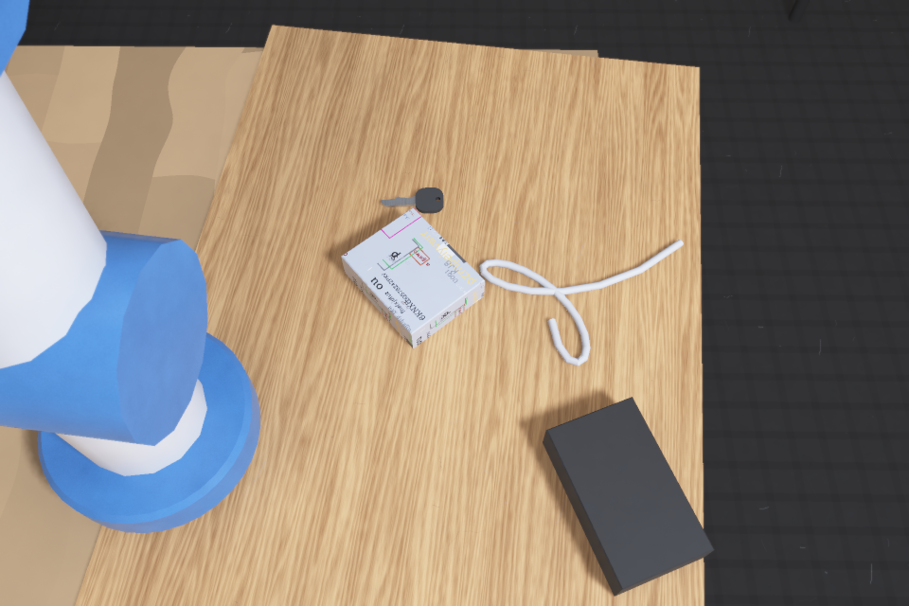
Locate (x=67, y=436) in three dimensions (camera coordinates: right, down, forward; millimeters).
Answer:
(-219, 75, 455)

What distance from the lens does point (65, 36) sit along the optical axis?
184.1 centimetres

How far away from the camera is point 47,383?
0.374m

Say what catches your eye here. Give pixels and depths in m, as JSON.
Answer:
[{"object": "key", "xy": [419, 201], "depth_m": 0.658}]

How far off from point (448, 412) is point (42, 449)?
0.887 ft

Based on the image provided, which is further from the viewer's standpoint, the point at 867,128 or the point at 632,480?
the point at 867,128

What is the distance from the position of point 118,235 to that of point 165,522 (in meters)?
0.205

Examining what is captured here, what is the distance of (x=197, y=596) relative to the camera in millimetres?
516

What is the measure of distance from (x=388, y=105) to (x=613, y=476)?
379mm

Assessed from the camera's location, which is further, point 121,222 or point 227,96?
point 227,96

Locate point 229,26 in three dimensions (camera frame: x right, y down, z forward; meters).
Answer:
(-0.519, -0.637, 1.855)

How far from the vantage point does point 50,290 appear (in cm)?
34.7

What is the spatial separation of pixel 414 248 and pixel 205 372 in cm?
17.6

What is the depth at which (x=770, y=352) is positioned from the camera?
1.465 meters

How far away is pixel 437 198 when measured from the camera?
66.2 cm

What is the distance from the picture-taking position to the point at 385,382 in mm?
586

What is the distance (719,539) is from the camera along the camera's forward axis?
130.7 cm

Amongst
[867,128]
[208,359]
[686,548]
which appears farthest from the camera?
[867,128]
